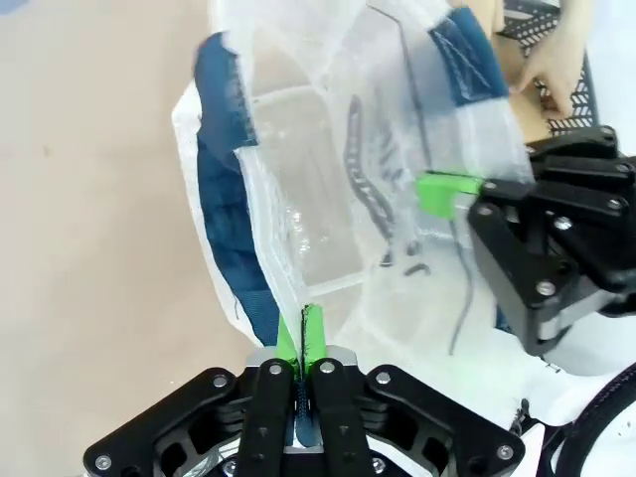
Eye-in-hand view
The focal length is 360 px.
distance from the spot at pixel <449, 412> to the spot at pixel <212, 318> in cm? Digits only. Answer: 33.9
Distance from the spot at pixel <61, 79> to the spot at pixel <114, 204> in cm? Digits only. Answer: 15.2
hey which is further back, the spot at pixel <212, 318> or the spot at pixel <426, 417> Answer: spot at pixel <212, 318>
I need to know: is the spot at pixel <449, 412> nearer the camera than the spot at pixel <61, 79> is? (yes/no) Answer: yes
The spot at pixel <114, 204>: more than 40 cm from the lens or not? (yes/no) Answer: no
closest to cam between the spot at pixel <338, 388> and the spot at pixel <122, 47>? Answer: spot at pixel <338, 388>
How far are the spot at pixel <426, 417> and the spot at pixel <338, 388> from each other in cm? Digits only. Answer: 2.7
